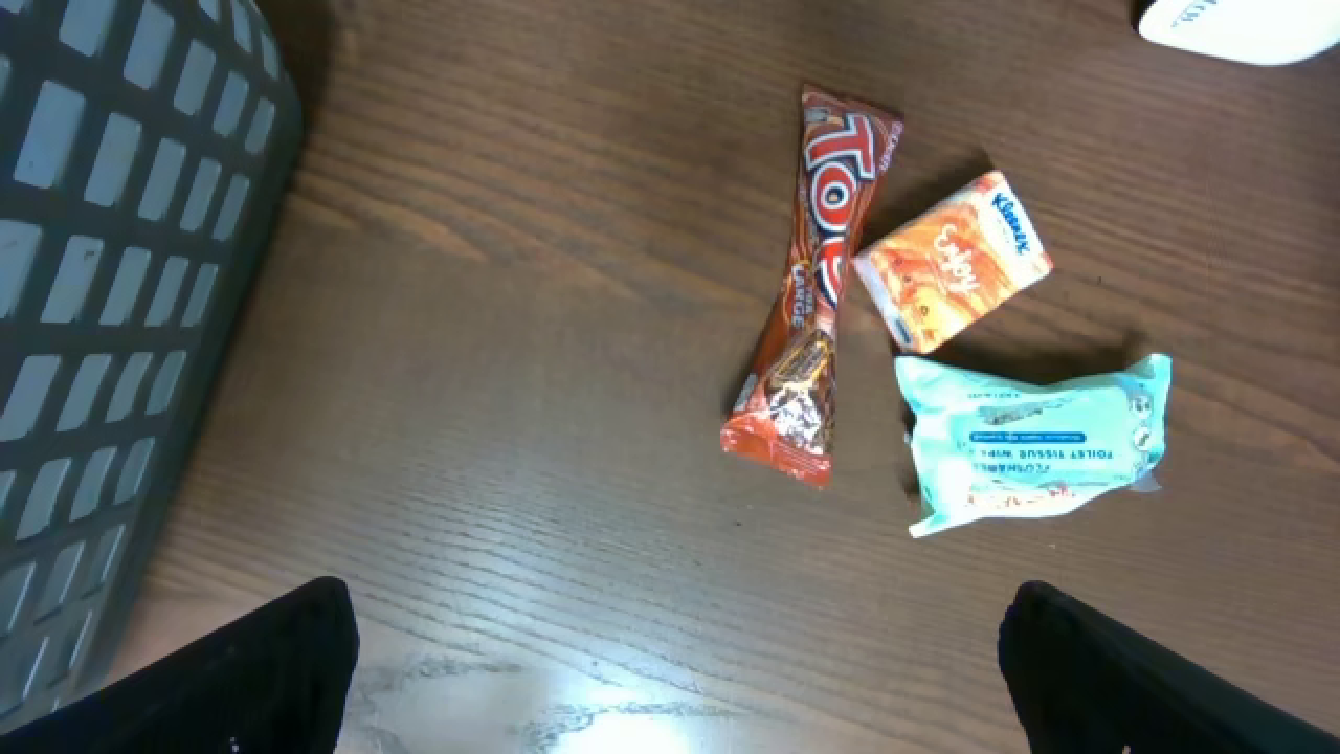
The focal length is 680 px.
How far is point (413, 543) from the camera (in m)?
0.319
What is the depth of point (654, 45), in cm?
32.0
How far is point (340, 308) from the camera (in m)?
0.316
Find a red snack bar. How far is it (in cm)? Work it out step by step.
Position in the image: (779, 426)
Opposite edges: (772, 466), (859, 103)
Apparent size = √((859 − 772)² + (466 − 103)²) = 373 px
Physical size ≈ 16.9 cm
Depth = focal length × physical size ÷ apparent size = 680 × 16.9 ÷ 373 = 30.8 cm
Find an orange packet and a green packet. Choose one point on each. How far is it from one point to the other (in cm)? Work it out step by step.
Orange packet: at (943, 271), depth ≈ 29.7 cm
Green packet: at (1026, 447), depth ≈ 28.7 cm
Difference in the image plane ≈ 8.3 cm
Depth difference = 29.7 − 28.7 = 1.0 cm
Straight-line distance = √(difference in the image plane² + depth difference²) = √(8.3² + 1.0²) = 8.4 cm
